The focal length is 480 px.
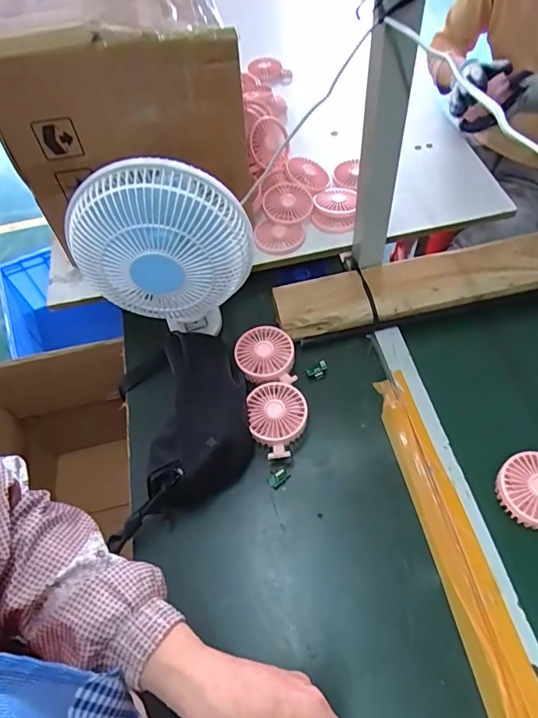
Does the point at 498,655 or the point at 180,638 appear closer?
the point at 180,638

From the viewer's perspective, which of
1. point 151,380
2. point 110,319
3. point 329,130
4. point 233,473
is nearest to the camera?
point 233,473

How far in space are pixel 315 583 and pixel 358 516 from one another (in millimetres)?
99

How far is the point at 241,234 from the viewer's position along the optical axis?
559mm

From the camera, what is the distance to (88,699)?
0.884 ft

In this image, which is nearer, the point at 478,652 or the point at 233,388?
the point at 478,652

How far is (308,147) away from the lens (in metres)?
1.03

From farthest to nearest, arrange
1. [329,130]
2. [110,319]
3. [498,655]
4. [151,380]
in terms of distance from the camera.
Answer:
[110,319] → [329,130] → [151,380] → [498,655]

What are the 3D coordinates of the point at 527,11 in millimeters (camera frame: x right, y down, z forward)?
(559, -752, 1033)

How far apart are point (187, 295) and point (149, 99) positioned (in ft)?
0.94

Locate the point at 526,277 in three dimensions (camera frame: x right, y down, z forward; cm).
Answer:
(41.5, -13.1, 76.9)

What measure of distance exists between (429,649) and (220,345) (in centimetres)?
48.0

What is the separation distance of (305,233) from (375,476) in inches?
17.42

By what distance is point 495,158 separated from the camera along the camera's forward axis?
48.37 inches

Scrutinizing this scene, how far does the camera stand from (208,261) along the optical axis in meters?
0.56

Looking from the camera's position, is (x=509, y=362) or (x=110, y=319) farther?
(x=110, y=319)

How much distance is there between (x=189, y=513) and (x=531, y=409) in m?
0.55

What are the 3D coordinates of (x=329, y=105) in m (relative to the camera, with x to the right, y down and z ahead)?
(0.122, -0.517, 0.971)

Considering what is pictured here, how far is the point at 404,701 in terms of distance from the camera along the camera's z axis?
51.6 centimetres

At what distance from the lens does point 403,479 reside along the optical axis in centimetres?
64.3

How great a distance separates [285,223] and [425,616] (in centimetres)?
63.6

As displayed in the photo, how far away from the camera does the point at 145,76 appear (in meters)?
0.58

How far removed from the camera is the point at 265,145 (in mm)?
916
